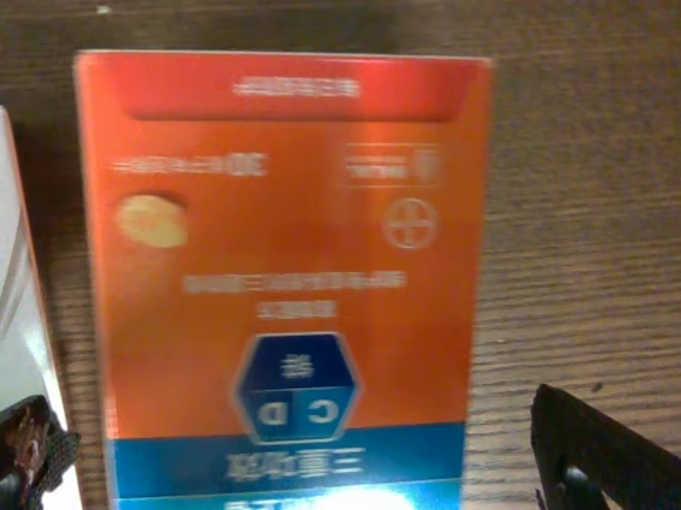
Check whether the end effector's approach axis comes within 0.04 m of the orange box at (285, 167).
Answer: No
